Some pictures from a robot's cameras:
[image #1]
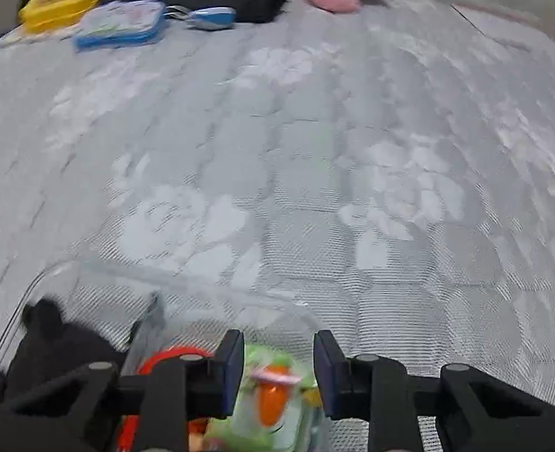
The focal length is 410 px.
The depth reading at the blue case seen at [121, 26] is 59.0 centimeters.
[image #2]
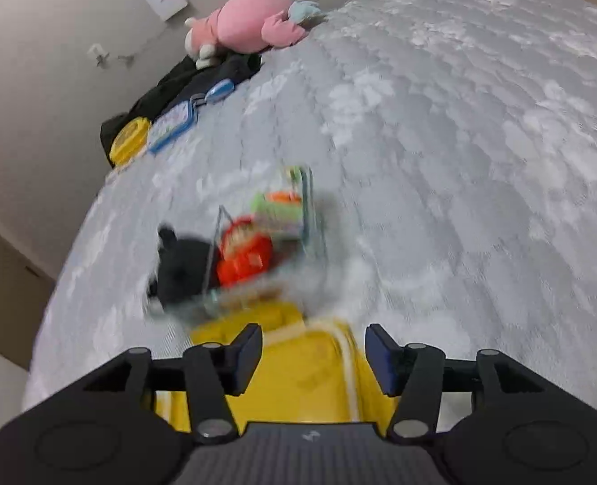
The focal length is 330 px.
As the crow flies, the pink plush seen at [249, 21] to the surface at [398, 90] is 70.3 centimeters.
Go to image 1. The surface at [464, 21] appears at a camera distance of 87.5 centimeters.
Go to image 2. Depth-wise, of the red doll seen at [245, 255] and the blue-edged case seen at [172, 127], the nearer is the red doll.
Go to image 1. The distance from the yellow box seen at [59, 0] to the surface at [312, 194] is 67.4 centimeters.
